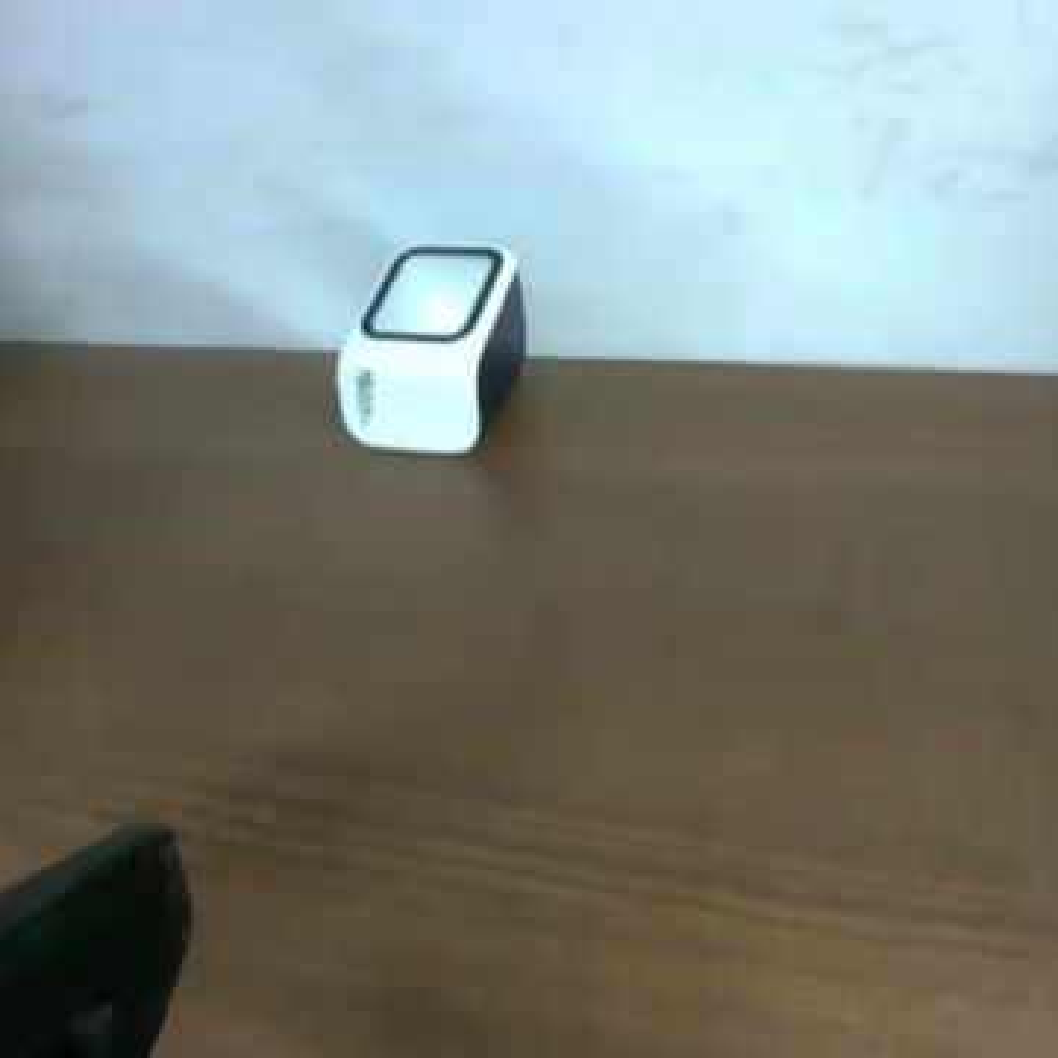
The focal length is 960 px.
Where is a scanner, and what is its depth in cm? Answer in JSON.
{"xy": [433, 348], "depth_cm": 55.6}
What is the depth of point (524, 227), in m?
0.639
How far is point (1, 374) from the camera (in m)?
0.717
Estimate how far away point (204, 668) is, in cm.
43.5
